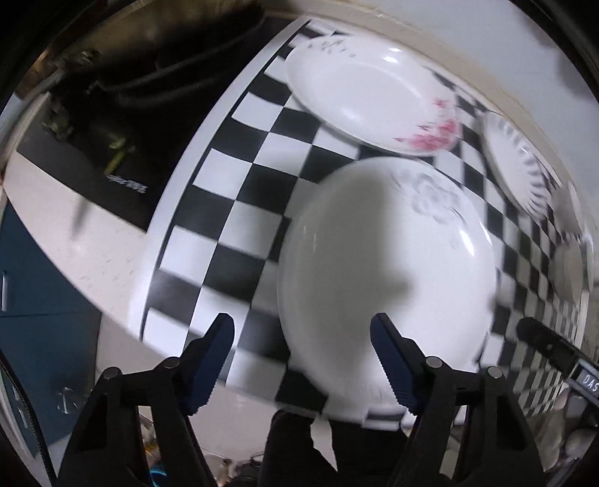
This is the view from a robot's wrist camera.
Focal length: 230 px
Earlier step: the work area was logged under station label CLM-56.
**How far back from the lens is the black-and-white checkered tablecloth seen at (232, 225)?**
19.1 centimeters

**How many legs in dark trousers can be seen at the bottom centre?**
There are two legs visible.

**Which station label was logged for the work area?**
CLM-56

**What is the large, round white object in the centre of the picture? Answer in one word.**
Plate

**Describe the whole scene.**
White dishes, some with floral decoration, sit on a black-and-white checkered surface on a counter. A black stovetop with dark cookware is at the upper left, and blue cabinets are below it. Dark gripper parts reach in from the bottom, and someone's dark-trousered legs show below the counter.

